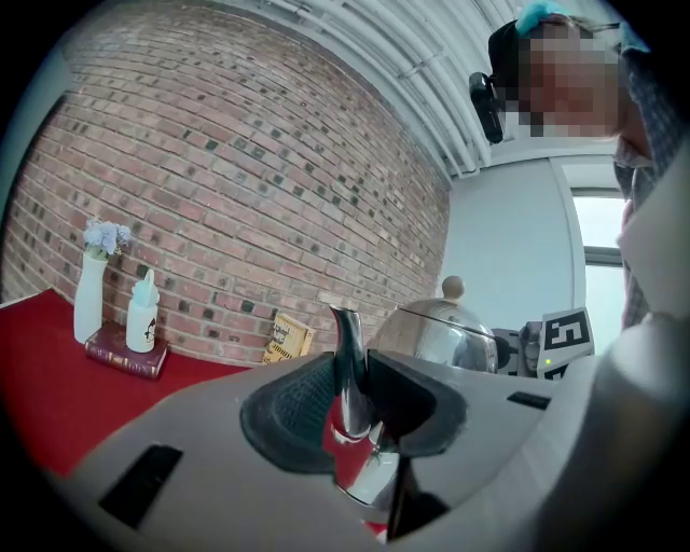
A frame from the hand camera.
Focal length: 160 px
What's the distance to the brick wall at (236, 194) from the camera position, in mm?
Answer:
448
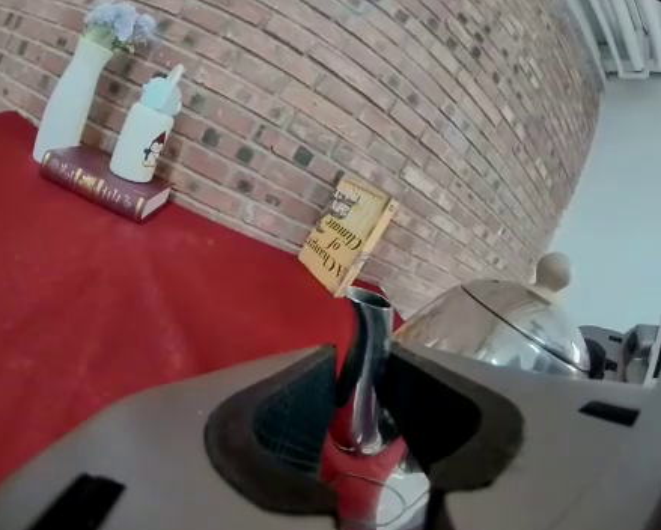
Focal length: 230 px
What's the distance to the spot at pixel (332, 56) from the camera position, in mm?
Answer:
393
